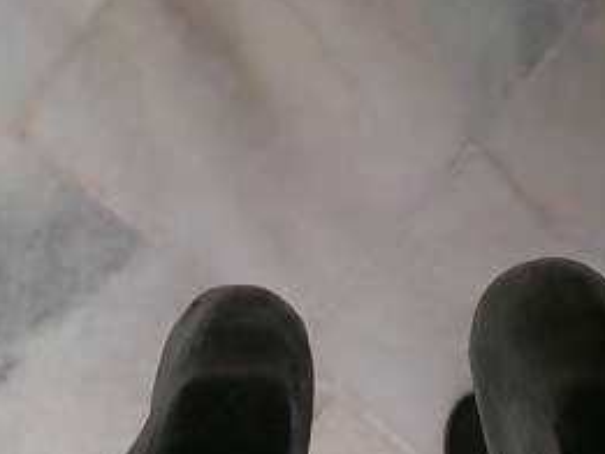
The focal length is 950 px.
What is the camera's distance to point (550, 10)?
66.0cm

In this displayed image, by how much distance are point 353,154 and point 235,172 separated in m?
0.09

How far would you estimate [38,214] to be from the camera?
712mm

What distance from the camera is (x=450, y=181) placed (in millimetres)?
662

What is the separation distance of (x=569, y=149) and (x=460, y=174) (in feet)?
0.25

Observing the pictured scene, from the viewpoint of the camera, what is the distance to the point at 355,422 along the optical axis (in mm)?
659

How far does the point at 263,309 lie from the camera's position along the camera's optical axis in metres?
0.10

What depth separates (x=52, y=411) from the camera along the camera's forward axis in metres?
0.70

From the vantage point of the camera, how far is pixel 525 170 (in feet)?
2.14

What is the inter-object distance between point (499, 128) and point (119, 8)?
293 millimetres

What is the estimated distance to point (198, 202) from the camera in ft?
2.27

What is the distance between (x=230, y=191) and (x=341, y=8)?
15.3 cm

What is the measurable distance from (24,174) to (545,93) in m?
0.38

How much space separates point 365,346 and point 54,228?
247 millimetres

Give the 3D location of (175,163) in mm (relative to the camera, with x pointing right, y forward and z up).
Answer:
(-93, 697, 46)

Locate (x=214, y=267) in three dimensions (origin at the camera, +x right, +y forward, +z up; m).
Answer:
(-0.063, 0.684, -0.030)

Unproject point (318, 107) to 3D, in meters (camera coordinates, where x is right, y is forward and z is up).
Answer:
(0.012, 0.682, 0.084)

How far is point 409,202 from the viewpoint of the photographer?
0.67 m
